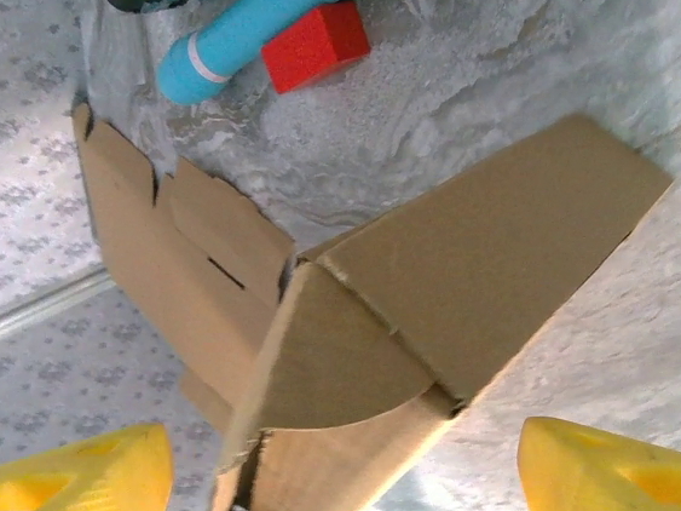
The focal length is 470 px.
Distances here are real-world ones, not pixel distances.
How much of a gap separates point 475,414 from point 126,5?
37.8cm

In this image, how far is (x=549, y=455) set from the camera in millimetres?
81

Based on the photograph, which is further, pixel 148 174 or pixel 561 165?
pixel 148 174

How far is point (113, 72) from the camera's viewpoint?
510mm

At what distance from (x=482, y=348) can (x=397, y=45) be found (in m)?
0.201

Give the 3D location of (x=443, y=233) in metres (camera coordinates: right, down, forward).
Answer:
(0.030, -0.006, 0.137)

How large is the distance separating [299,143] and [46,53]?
39.7cm

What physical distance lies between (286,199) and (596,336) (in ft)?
0.813

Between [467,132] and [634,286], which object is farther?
[467,132]

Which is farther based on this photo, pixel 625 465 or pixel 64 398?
pixel 64 398

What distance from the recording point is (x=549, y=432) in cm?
8.1

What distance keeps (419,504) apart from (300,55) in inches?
16.51

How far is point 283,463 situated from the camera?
190mm

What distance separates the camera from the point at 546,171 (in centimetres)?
17.1

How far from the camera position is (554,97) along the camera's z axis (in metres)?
0.216

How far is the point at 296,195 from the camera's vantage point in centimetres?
38.1

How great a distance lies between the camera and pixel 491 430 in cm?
34.1

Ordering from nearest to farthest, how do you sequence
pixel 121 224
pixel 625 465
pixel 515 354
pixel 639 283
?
pixel 625 465 < pixel 515 354 < pixel 639 283 < pixel 121 224

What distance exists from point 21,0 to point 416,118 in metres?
0.473

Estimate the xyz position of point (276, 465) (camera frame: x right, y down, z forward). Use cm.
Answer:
(-2.7, 8.9, 19.8)

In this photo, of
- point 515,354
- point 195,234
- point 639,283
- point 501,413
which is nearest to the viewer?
point 515,354

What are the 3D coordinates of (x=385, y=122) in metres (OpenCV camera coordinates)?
(0.027, -0.080, 0.289)

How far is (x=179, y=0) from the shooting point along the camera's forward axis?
1.105 ft
